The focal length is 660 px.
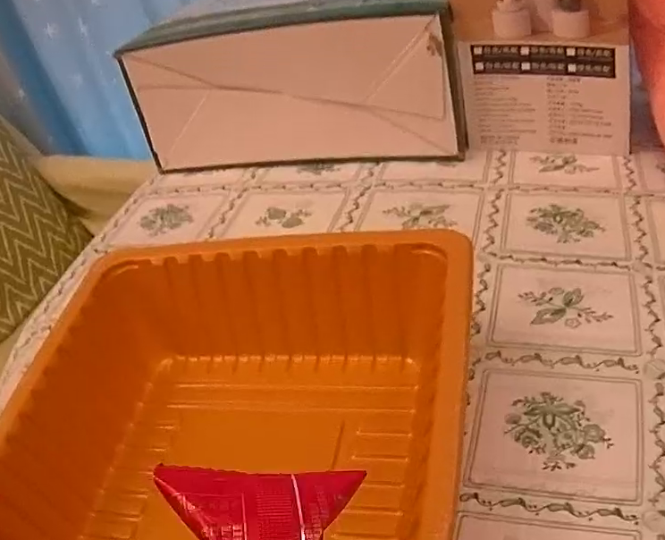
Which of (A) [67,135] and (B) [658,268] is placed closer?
(B) [658,268]

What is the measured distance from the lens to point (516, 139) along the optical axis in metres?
0.53

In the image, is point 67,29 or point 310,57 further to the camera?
point 67,29

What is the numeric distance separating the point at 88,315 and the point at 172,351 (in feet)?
0.21

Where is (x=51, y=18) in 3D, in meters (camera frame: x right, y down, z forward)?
(-0.509, -0.504, 1.137)

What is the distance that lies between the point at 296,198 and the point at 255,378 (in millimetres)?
192

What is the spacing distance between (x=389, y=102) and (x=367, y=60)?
0.04m

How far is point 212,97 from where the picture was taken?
0.55m

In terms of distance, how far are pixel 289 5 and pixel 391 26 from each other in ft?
0.35

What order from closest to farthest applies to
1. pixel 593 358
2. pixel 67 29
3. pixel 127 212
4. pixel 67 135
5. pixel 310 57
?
pixel 593 358 < pixel 310 57 < pixel 127 212 < pixel 67 29 < pixel 67 135

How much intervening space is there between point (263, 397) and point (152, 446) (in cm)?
6.7

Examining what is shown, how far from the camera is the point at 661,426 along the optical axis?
297 millimetres

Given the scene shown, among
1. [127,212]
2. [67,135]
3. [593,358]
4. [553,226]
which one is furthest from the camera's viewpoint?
[67,135]

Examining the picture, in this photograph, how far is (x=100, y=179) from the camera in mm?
1134

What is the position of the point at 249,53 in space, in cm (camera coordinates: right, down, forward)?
(-6.2, -17.7, 52.0)

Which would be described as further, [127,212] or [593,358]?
[127,212]

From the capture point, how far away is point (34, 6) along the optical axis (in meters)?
1.13

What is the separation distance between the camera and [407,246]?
34.2 cm

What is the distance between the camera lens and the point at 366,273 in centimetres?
35.3

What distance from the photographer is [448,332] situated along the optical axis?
283 millimetres

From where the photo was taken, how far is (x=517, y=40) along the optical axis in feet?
1.56

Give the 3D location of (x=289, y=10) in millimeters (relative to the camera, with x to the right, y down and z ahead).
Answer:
(-31, -217, 526)
